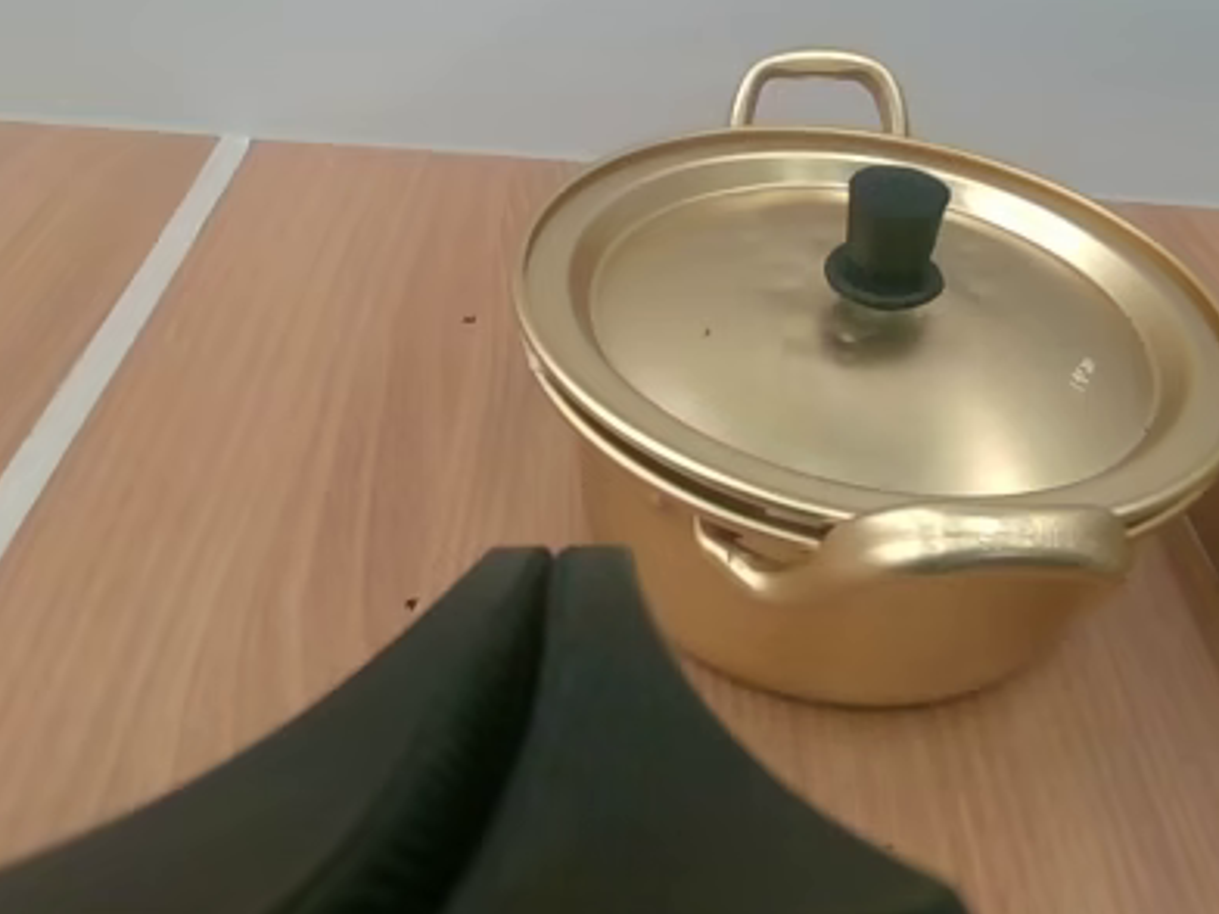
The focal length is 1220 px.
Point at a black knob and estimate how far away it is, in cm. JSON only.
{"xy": [890, 234], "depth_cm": 27.1}
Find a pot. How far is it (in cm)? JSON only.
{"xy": [884, 411], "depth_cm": 25.4}
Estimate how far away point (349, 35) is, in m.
0.46
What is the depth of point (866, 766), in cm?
26.6
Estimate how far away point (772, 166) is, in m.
0.34
